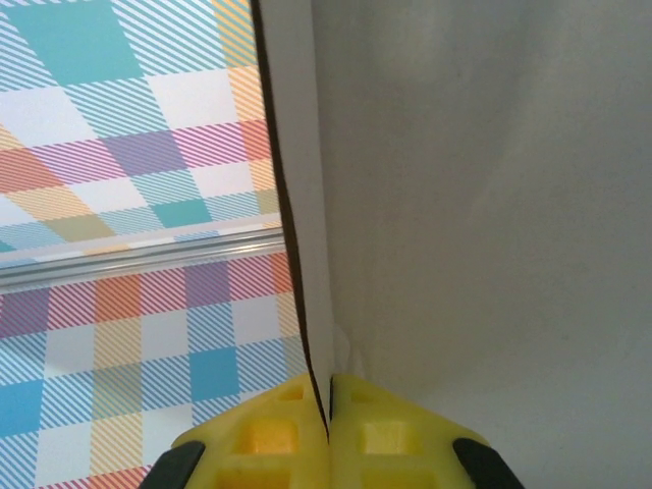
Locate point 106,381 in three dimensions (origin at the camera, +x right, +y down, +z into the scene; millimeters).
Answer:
(-393, 248, 725)

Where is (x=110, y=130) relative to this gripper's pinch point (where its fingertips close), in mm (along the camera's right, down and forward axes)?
(-262, -177, 398)

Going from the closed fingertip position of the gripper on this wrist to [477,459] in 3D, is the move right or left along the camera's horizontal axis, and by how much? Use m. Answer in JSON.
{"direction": "right", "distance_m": 0.021}

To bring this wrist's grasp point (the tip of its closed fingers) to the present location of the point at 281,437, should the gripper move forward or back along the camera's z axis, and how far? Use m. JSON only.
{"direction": "back", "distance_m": 0.021}

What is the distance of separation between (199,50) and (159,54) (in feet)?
0.131

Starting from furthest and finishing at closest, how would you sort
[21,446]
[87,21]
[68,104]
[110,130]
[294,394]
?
[21,446] > [110,130] > [68,104] > [87,21] > [294,394]

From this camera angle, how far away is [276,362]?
74.9cm

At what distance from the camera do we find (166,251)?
0.801 metres

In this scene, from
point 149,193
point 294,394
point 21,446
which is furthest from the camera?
point 21,446

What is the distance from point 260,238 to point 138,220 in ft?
0.766

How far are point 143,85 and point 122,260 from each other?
0.457m

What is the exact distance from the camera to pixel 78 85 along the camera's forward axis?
42.2cm

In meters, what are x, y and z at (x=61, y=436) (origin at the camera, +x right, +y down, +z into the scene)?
(-0.451, 0.331, 0.688)

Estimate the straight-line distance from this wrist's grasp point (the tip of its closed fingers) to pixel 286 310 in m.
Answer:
0.705

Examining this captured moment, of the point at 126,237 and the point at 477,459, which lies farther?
the point at 126,237

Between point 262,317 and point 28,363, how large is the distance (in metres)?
0.437

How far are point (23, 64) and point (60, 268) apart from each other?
500mm

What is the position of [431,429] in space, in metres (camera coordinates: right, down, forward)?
(0.018, 0.031, 0.067)

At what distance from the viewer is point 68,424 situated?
0.695 meters

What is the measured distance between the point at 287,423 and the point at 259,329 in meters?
0.721

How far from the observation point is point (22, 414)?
70.0 cm

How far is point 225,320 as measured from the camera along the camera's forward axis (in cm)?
77.6

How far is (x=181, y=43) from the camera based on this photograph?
39.8cm

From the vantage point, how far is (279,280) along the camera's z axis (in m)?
0.810

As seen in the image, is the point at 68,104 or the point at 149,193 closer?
the point at 68,104

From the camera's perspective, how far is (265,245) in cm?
82.4

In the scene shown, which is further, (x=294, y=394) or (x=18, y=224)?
(x=18, y=224)
